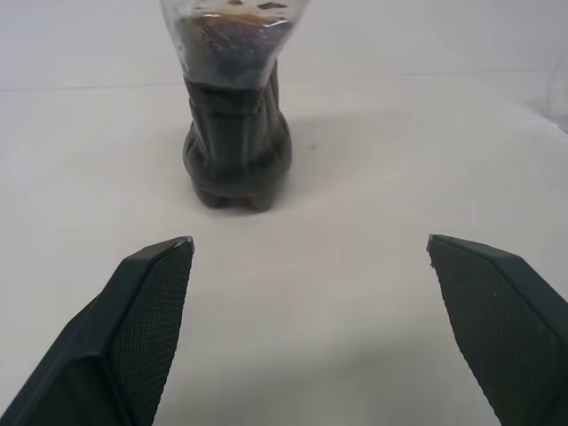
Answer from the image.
1. What distance is the drink near (x=237, y=152) from the camera at? In mm, please.
152
2. how far away is the drink near (x=237, y=152) from pixel (x=236, y=110)
In mm, please.
22
3. Say the depth of pixel (x=466, y=317). In mm, please.
83
4. Report the depth value at pixel (x=106, y=311). In mm, please.
63
5. I want to know how far pixel (x=490, y=358) is from the camera. In mm, please.
74
6. Pixel (x=249, y=128) or pixel (x=154, y=368), farther from camera?
pixel (x=249, y=128)
